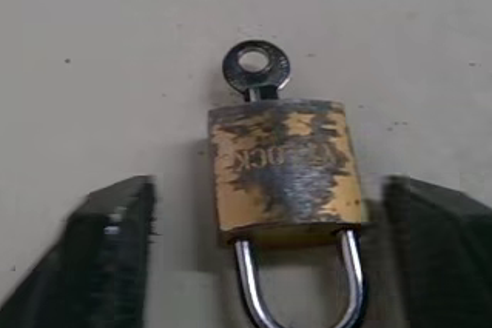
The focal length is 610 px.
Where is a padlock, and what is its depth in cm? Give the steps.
Position in the image: (286, 179)
Opposite edges: (216, 205), (360, 189)
Apparent span = sqrt((360 - 216)^2 + (205 - 189)^2) = 145 px
True span: about 2.3 cm
Distance = focal length * true span / apparent span = 610 * 2.3 / 145 = 9.7 cm
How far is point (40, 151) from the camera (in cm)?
11.4
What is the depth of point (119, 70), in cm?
12.1
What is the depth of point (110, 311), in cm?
7.2
